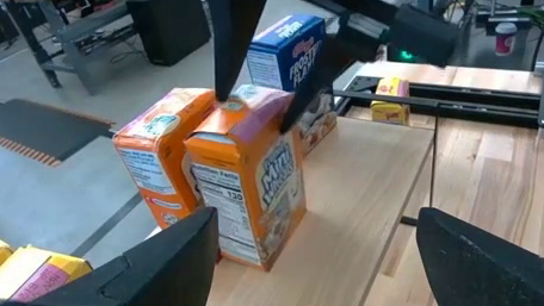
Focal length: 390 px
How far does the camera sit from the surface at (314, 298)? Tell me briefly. Estimated at 26.7 centimeters.
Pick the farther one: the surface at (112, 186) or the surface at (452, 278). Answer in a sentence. The surface at (112, 186) is further away.
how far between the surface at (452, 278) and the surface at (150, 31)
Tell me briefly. Around 346.1 centimeters.
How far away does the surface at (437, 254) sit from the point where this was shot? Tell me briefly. Estimated at 9.2 centimeters.
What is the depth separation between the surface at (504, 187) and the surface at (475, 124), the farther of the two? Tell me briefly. 11.7 centimeters.
